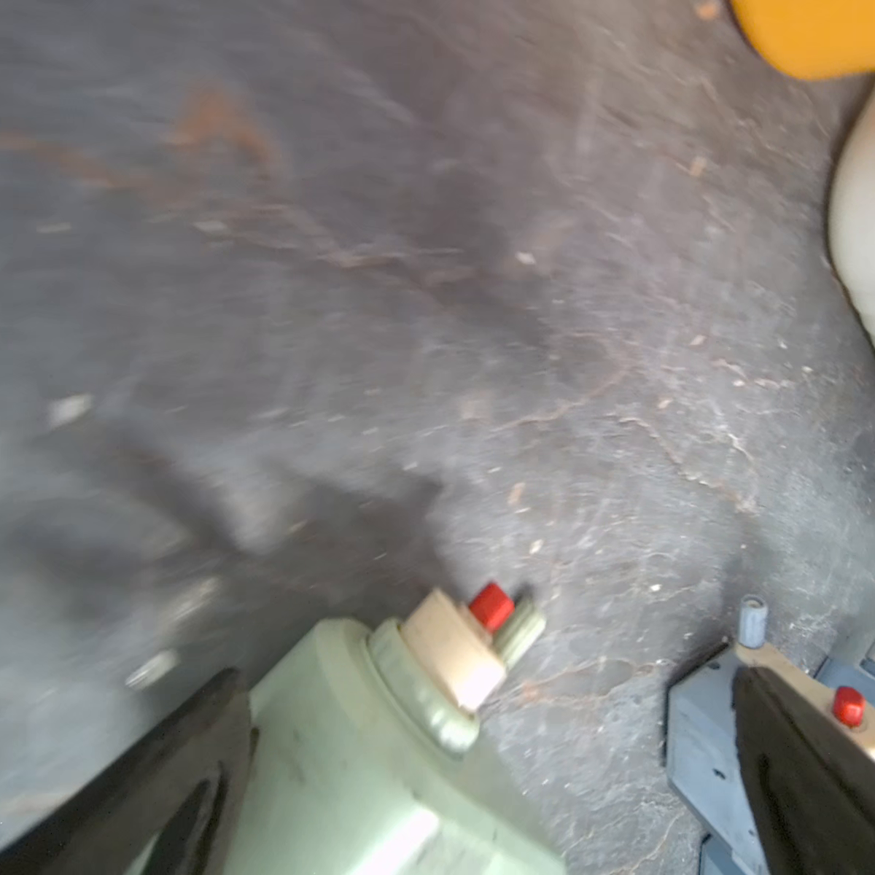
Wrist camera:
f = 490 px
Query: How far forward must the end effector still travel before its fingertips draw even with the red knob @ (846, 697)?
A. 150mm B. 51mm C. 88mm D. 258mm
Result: B. 51mm
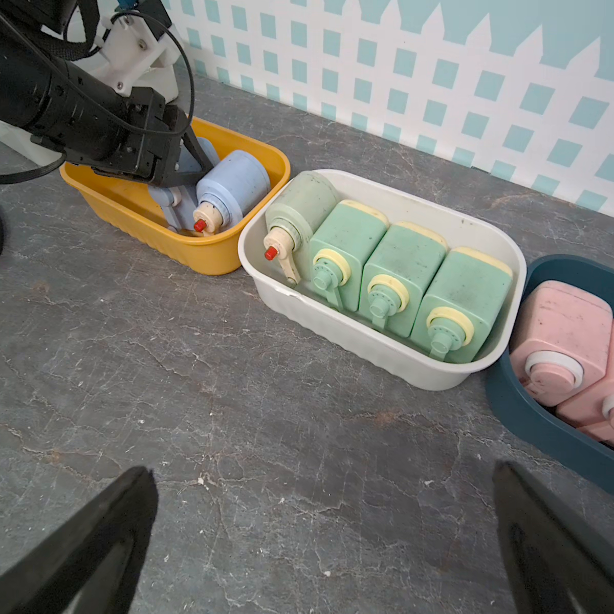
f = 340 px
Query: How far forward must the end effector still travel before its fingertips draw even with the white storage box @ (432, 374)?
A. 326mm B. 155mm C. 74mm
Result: B. 155mm
